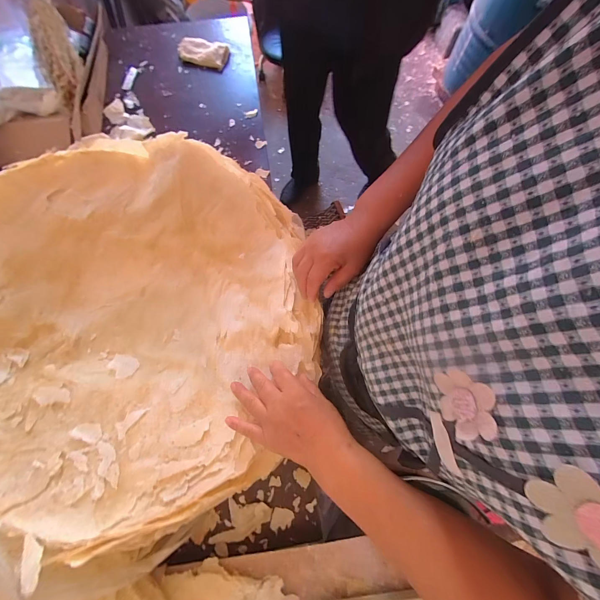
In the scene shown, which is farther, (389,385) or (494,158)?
(389,385)

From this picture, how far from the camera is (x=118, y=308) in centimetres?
45.4

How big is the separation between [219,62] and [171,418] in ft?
2.687

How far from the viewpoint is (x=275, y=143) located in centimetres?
160.1

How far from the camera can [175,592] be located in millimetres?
352

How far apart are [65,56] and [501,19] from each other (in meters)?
1.652

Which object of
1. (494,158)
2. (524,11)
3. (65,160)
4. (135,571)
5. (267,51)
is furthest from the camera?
(267,51)

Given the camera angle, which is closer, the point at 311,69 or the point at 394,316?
the point at 394,316

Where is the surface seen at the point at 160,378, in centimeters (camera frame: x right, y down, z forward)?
(-20.1, 11.2, 40.1)

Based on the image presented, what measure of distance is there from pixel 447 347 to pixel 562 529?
93mm

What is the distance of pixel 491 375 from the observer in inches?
6.10

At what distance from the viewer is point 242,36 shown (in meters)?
0.764

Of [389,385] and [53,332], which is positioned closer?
[389,385]

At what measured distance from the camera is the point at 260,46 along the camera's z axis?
1.551 metres

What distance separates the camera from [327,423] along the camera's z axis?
0.955ft

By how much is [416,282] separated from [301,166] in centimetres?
144.2

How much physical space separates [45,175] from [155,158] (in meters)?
0.166

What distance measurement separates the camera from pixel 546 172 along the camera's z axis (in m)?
0.141

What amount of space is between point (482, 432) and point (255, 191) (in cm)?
41.0

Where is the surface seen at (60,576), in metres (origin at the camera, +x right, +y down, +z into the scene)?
(-0.261, 0.302, 0.304)

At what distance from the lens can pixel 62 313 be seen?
444 millimetres

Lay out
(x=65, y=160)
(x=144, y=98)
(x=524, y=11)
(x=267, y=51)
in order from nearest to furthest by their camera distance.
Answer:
(x=65, y=160), (x=144, y=98), (x=524, y=11), (x=267, y=51)

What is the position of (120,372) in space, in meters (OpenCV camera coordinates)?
(-0.264, 0.107, 0.411)
